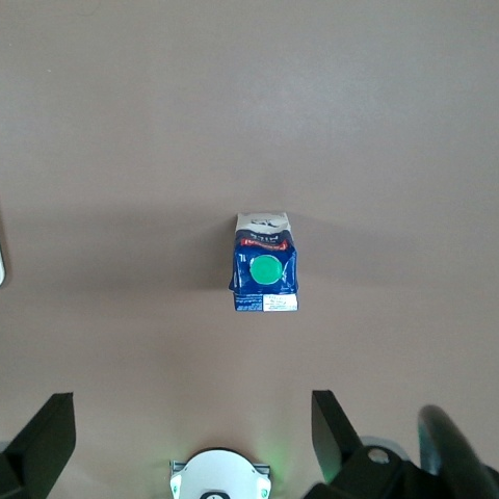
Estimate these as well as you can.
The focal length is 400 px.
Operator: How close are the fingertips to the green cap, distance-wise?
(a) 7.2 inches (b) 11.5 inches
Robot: b
